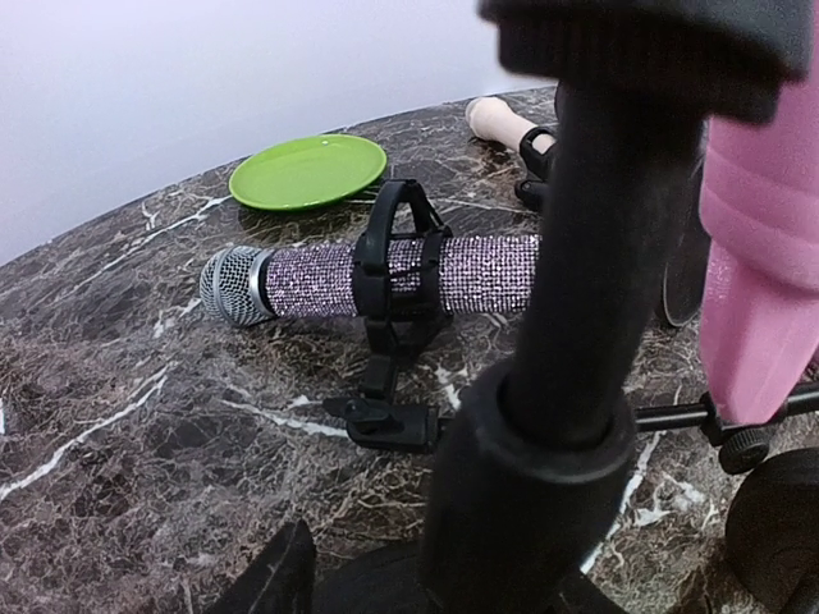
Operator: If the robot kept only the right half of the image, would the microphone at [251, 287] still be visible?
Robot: no
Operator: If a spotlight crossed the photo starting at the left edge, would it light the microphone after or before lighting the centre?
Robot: before
